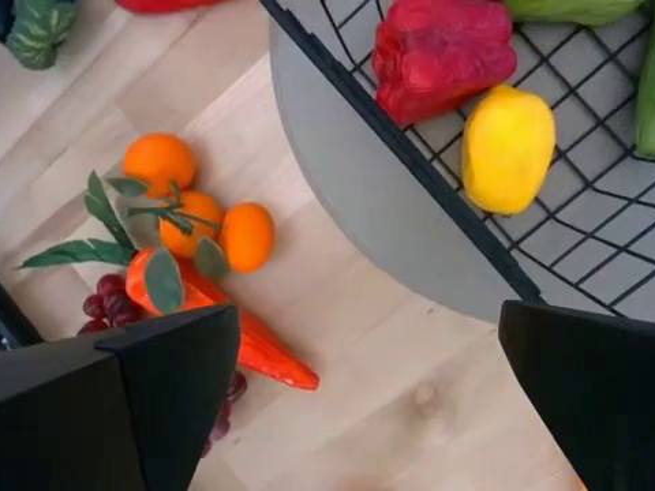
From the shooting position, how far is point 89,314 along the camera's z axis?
29.9 cm

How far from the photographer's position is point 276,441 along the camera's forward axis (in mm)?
317

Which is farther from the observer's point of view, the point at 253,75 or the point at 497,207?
the point at 253,75

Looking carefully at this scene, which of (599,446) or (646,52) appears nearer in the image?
(599,446)

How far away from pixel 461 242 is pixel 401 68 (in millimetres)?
116

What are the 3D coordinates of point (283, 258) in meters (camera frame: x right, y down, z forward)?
(-0.030, 0.009, 0.302)

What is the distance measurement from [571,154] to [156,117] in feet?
0.892

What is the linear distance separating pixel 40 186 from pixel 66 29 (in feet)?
0.358

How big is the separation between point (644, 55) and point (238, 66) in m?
0.250

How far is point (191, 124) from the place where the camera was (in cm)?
29.9

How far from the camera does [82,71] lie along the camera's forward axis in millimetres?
303

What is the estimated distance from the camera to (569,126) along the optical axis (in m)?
0.273

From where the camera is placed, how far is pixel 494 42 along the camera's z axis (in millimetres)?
226

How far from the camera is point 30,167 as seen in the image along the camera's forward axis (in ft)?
1.032

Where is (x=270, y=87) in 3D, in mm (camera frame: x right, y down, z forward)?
(-37, -103, 290)

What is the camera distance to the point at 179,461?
0.253 ft
